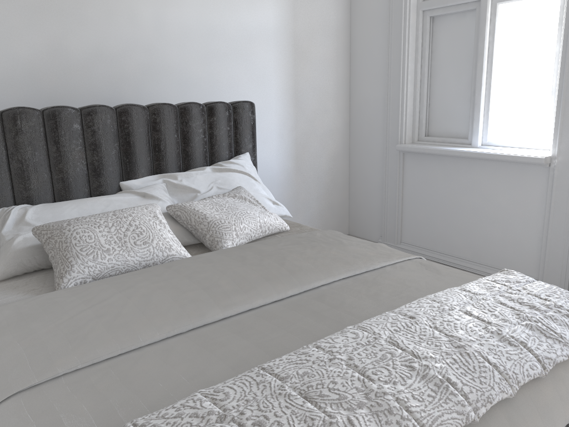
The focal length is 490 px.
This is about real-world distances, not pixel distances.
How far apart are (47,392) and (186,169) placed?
1726mm

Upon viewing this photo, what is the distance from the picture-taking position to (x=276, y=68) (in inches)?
141

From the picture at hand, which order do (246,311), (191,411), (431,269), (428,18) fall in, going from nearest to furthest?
(191,411) < (246,311) < (431,269) < (428,18)

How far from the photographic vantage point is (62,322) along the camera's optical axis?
1400 millimetres

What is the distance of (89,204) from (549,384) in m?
1.90

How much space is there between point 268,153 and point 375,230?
3.67 feet

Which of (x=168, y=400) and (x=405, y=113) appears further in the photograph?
(x=405, y=113)

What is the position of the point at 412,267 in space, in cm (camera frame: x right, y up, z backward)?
(49, -21, -188)

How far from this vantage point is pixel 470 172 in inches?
129

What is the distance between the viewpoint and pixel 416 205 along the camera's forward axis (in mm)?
3667

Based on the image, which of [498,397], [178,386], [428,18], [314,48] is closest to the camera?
[498,397]

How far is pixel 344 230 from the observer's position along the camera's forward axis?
4270 millimetres

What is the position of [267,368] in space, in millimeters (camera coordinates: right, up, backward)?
(-37, -346, -1089)

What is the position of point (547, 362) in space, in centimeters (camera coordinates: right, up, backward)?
(63, -36, -118)

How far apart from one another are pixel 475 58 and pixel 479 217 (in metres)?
1.04

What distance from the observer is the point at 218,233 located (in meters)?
2.11

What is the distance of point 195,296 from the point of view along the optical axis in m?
1.50

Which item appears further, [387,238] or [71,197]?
[387,238]

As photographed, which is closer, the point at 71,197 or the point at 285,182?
the point at 71,197

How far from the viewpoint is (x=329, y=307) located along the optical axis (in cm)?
149

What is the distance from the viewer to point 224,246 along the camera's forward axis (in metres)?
2.08

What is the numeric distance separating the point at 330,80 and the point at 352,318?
2825 mm

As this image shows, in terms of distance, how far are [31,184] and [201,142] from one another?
2.92 ft
